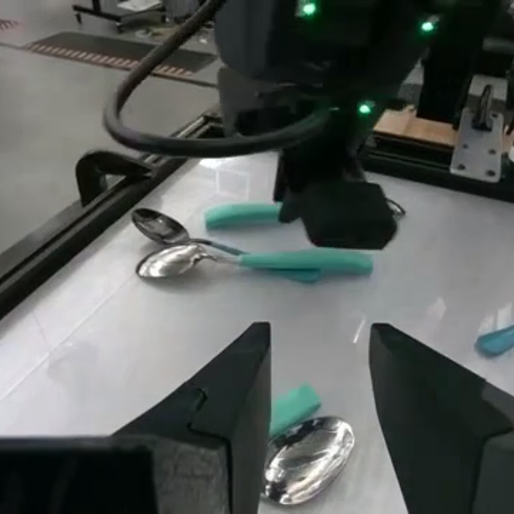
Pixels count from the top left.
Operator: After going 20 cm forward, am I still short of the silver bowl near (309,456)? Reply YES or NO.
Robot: NO.
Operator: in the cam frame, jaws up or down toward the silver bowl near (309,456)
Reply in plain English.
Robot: Move the hand down.
